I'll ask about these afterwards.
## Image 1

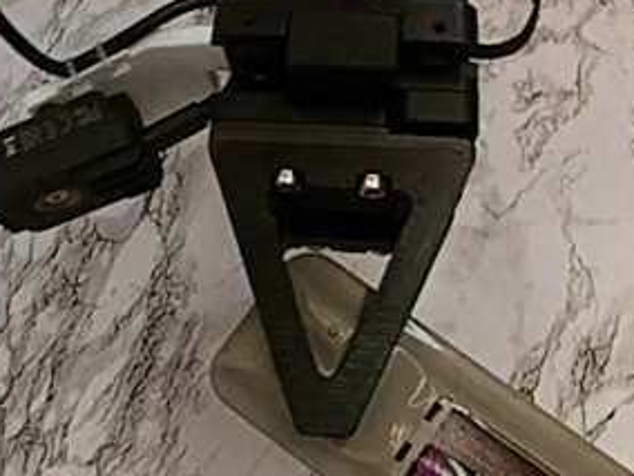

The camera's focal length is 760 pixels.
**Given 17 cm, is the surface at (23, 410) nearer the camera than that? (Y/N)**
N

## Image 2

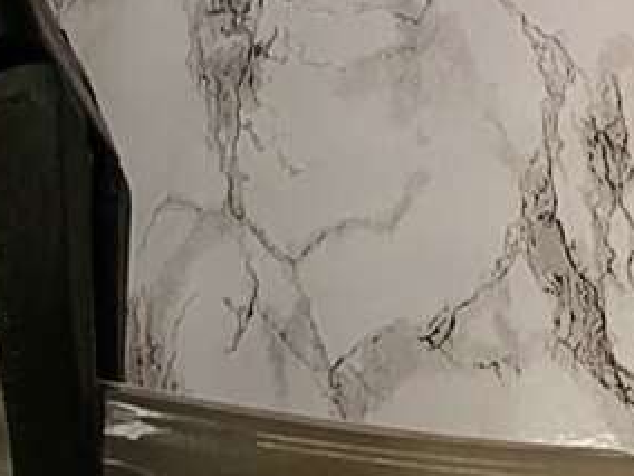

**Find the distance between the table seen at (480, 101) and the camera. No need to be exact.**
About 25 cm.

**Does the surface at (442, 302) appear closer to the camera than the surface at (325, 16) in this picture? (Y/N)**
Y

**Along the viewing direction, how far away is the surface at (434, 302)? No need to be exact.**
The surface at (434, 302) sits about 24 cm away.

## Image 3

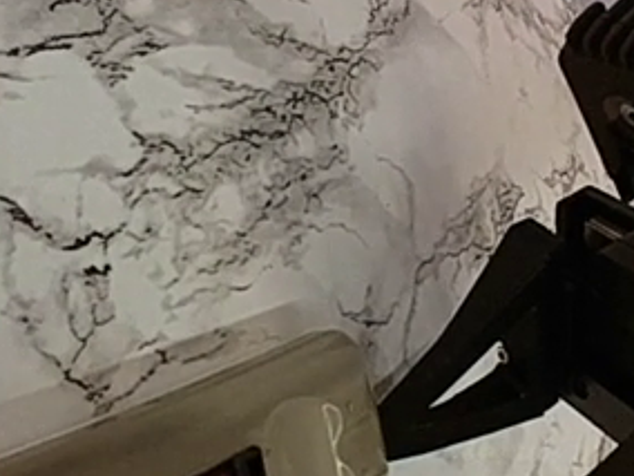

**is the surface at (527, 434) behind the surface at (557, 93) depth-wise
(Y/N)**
N

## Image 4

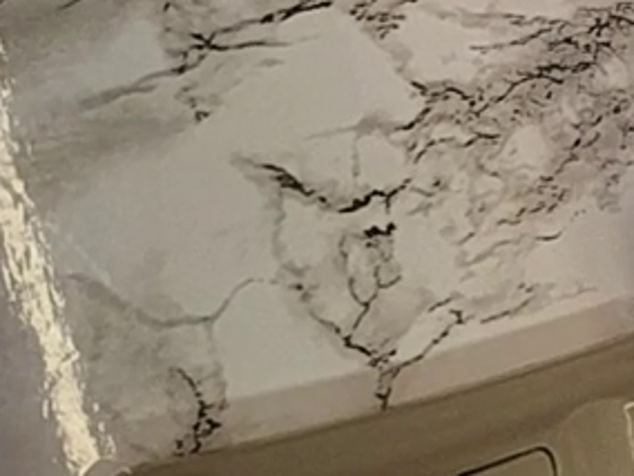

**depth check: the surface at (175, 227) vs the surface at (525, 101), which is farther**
I think the surface at (525, 101).

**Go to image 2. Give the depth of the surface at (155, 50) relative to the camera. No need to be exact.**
Approximately 32 cm.

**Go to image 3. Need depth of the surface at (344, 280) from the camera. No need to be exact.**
Roughly 22 cm.

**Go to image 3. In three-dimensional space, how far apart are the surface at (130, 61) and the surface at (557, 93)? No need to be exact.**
Around 36 cm, point to point.

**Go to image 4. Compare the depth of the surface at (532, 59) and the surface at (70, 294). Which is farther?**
The surface at (532, 59), it's more distant.

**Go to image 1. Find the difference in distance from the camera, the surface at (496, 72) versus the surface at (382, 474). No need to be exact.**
22 cm, approximately.

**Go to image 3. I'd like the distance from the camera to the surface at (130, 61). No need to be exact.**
Somewhere near 17 cm.

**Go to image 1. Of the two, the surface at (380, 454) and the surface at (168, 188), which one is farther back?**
The surface at (168, 188) is more distant.

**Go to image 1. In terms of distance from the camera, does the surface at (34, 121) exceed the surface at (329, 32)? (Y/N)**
Y

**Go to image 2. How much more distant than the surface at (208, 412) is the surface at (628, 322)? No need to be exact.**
My estimate is 11 cm.

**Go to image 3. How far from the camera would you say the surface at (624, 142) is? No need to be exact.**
Somewhere near 16 cm.

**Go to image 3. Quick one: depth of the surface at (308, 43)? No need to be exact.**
Approximately 23 cm.

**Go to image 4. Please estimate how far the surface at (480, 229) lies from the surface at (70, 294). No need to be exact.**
The distance is about 8 cm.

